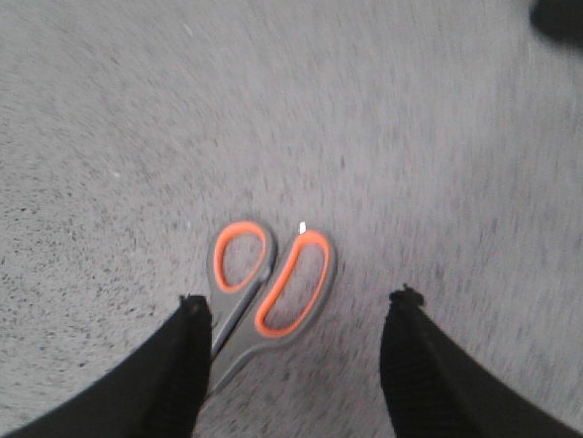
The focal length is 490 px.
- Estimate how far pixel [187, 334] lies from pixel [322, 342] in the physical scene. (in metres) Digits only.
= 0.19
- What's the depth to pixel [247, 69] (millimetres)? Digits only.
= 375
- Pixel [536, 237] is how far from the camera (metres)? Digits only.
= 0.29
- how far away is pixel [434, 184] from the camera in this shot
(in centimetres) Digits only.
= 31
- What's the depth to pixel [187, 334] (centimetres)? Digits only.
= 9
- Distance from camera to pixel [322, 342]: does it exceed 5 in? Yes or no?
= Yes
